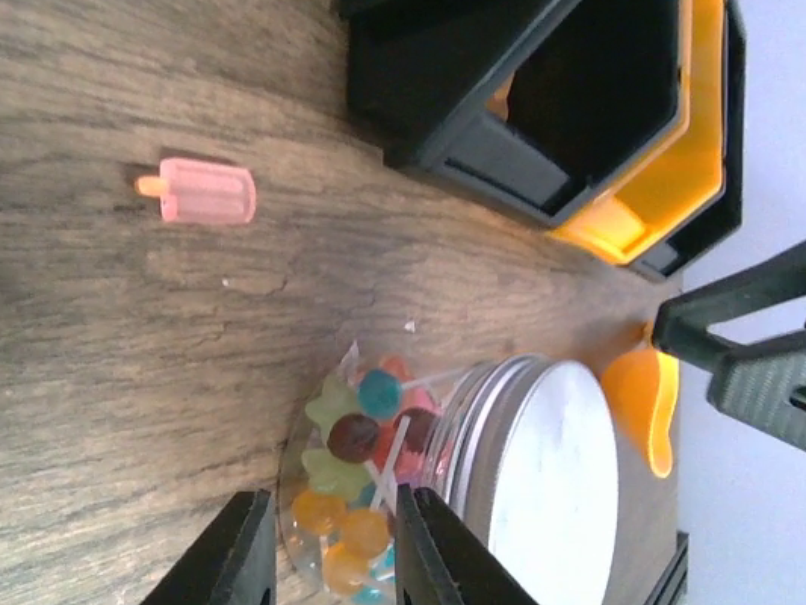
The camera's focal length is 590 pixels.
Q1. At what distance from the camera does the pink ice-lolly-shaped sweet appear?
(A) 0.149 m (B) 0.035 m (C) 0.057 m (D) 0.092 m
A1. A

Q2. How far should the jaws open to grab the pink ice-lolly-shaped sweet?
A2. 0.015 m

